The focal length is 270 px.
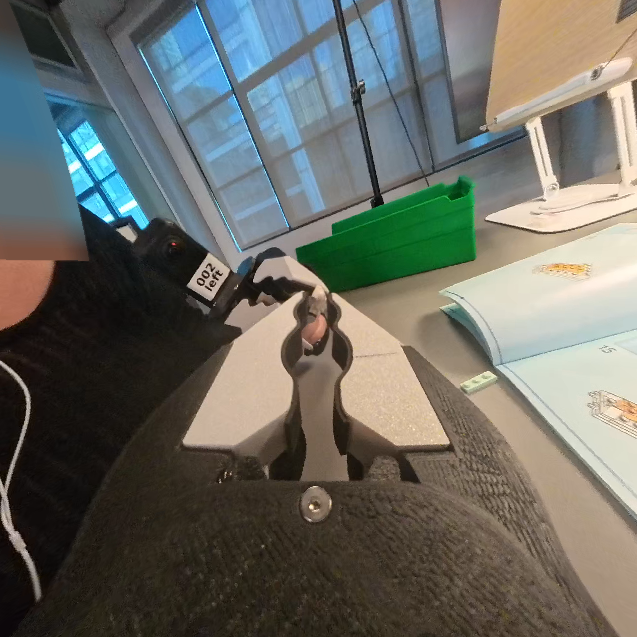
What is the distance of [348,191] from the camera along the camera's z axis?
8.997 ft

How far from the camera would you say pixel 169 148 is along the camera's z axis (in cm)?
285.9

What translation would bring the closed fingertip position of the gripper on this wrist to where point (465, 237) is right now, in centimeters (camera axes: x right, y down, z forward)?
(20.7, -10.1, 22.4)

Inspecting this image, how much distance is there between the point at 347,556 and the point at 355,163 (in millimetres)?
3024

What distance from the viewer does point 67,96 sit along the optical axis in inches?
85.21

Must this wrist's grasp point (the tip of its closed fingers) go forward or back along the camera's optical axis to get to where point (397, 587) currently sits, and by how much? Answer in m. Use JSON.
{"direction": "back", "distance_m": 0.113}

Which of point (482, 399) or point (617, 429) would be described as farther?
point (482, 399)

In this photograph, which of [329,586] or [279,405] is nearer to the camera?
[329,586]

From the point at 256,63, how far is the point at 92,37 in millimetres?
1447

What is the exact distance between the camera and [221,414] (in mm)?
72

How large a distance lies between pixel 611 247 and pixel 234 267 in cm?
338.6

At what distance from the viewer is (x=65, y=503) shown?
0.185 m

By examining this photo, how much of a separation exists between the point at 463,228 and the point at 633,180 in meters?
0.236

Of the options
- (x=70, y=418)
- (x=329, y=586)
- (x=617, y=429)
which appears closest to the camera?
(x=329, y=586)

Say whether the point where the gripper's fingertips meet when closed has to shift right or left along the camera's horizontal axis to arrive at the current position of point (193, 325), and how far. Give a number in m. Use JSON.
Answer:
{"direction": "left", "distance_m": 0.173}

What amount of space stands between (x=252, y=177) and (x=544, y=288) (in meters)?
3.197

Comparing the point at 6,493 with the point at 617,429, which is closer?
the point at 617,429

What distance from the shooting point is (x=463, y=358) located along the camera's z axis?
224 millimetres

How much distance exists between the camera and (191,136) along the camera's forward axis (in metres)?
2.815

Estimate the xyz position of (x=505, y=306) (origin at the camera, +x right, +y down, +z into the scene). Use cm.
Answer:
(14.5, -1.0, 20.7)

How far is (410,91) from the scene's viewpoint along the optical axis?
227.2 centimetres

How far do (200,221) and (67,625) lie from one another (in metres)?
3.511

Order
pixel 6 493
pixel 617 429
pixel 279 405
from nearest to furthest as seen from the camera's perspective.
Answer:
1. pixel 279 405
2. pixel 617 429
3. pixel 6 493

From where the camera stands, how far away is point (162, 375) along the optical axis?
28.2cm

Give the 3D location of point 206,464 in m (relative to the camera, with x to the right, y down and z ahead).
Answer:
(-0.025, 0.033, 0.060)

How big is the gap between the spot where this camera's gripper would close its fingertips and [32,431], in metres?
0.223

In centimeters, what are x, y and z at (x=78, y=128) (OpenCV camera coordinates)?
(-236.5, -187.7, 263.7)
